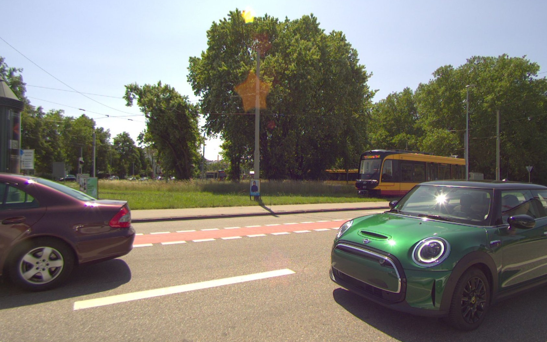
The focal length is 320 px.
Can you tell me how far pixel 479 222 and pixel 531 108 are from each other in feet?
196

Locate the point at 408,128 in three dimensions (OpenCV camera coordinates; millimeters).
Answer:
(33166, -9910, 78228)

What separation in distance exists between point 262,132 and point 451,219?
33580 millimetres

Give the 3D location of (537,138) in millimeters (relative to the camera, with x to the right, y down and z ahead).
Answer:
(40771, -4824, 48898)

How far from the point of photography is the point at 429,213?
388cm

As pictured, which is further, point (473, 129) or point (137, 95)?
point (473, 129)

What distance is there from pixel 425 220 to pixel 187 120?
122 feet

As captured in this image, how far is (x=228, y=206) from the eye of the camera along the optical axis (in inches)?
588

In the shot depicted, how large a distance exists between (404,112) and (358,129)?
3733cm

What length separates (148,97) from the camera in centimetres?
3916

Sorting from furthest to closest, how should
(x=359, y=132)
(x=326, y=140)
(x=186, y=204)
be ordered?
(x=359, y=132), (x=326, y=140), (x=186, y=204)

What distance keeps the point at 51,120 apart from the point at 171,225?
283 feet

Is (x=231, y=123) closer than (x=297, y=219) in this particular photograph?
No

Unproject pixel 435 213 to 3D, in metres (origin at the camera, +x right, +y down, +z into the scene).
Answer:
(2.00, 0.50, 3.91)

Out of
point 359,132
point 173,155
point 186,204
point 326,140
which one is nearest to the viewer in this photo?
point 186,204

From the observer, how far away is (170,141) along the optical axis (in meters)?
41.0

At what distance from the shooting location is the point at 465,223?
11.4 feet

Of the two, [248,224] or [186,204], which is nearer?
[248,224]

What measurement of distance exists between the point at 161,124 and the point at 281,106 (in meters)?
17.6

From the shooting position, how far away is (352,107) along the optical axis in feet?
118

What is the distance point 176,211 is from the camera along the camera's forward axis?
12.7 meters

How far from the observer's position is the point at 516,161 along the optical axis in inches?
2008

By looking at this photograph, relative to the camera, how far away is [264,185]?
24758 mm
